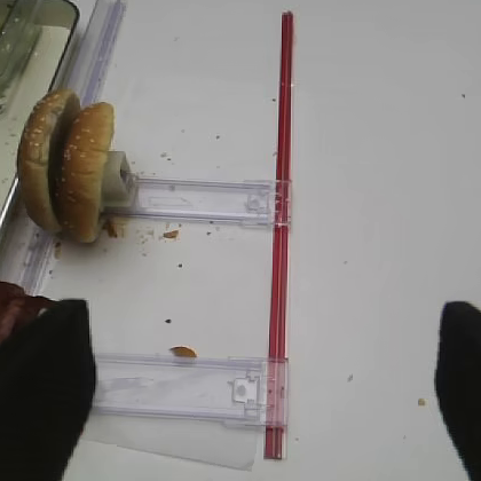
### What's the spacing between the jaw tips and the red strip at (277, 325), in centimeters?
24.3 cm.

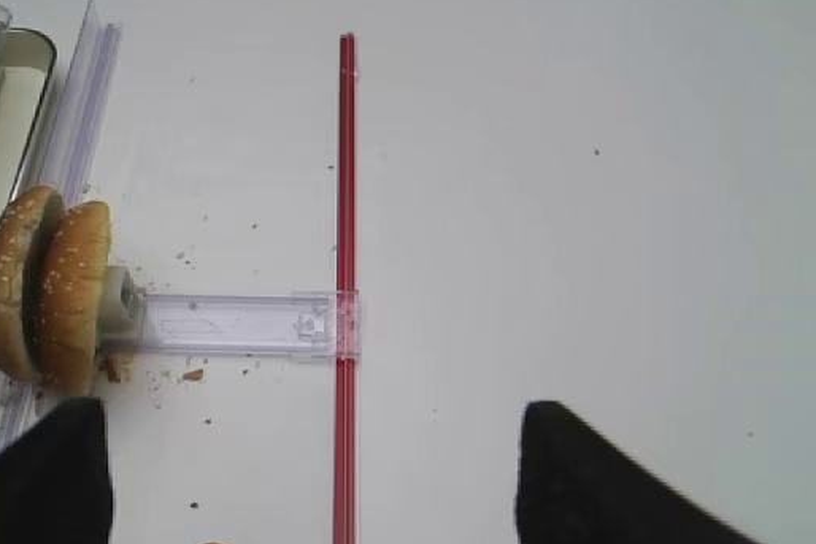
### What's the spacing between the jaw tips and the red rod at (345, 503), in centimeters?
25.6 cm.

